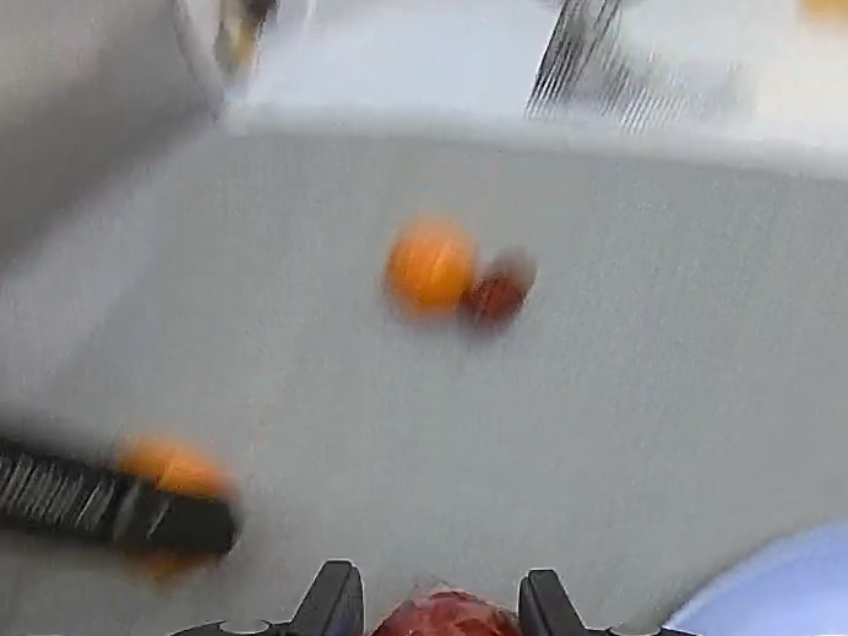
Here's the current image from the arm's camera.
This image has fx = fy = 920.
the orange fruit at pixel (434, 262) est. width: 3.6 cm.
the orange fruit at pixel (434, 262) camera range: 37.2 cm.
